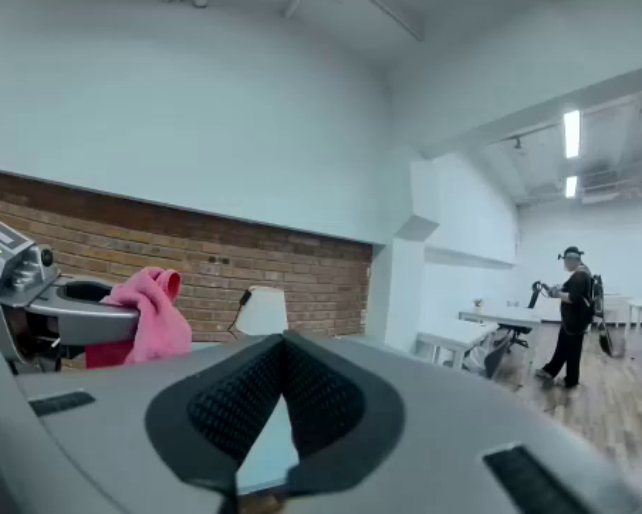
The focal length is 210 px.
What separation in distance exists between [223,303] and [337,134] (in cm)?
122.8

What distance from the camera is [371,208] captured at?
1428mm

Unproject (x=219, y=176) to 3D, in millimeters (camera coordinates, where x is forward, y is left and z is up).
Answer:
(865, 466, 364)

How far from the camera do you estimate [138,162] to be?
0.652 meters

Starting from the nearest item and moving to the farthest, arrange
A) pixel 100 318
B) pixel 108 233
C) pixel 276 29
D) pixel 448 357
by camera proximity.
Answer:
pixel 100 318, pixel 108 233, pixel 276 29, pixel 448 357

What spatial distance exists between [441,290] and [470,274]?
3.042ft

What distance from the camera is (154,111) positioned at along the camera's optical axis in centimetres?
65.1

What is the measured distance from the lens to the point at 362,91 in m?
1.395

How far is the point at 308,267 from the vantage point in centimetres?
132.2

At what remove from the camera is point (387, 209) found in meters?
1.509

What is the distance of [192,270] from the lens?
3.087 feet

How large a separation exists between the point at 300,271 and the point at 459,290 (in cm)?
228.7

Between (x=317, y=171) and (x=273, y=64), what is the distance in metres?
0.747

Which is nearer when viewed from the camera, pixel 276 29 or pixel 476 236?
pixel 276 29

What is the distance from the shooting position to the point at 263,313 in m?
0.785

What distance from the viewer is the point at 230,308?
1.060m

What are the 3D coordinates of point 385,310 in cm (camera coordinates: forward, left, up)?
(148.2, -44.5, -37.0)

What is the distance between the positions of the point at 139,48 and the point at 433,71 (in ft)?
6.462

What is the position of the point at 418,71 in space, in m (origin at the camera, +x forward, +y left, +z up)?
(1.298, -0.857, 1.444)

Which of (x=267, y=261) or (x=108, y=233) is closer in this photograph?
(x=108, y=233)

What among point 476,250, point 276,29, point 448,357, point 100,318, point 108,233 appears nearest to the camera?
point 100,318

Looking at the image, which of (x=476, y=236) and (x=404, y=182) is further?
(x=476, y=236)

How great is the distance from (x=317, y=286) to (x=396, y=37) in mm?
2058
